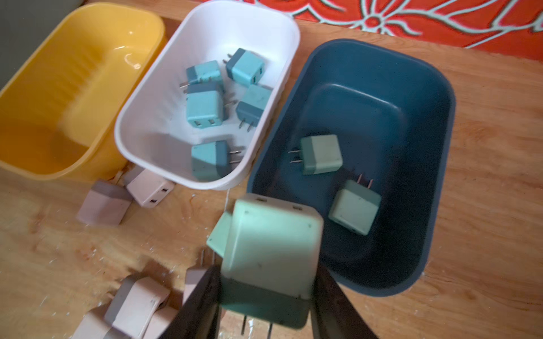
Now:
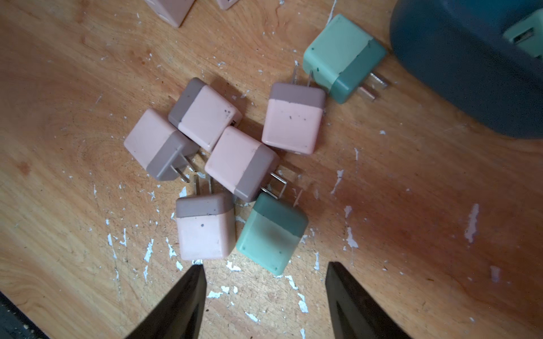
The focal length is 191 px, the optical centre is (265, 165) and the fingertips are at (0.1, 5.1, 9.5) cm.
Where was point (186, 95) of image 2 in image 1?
[119, 294]
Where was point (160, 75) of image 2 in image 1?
[103, 267]
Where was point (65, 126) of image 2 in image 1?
out of view
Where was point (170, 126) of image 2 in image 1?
[105, 326]
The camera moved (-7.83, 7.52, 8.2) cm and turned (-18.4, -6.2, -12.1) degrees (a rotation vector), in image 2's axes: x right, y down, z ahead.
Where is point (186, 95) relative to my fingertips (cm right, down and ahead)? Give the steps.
In image 1: (119, 294)
Lens distortion: small, but non-square pixels can throw off triangulation
Estimated depth ≈ 15.5 cm
Right of the camera ≈ -6.4 cm
Down from the camera ≈ -5.3 cm
Offset = (right, down, depth) - fingertips = (-6.4, -5.3, 15.5) - (0.1, 5.1, 9.5) = (-6.5, -10.4, 6.0) cm
Is that point where the fingertips would close? no
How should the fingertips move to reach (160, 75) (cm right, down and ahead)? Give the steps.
In image 1: (103, 267)
Lens distortion: small, but non-square pixels can throw off triangulation
Estimated depth ≈ 18.6 cm
Right of the camera ≈ -10.2 cm
Down from the camera ≈ -8.1 cm
Offset = (right, down, depth) - fingertips = (-10.2, -8.1, 18.6) - (0.1, 5.1, 9.5) = (-10.3, -13.2, 9.1) cm
Is that point where the fingertips would close? no
